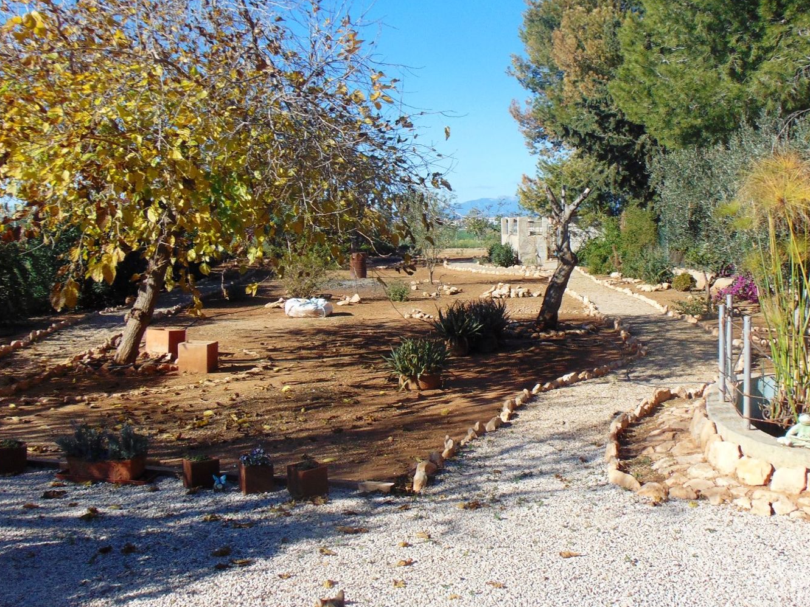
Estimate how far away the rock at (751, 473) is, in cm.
444.9
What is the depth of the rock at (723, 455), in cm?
468.0
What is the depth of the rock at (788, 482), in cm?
431.6
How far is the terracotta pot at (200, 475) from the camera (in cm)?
469.5
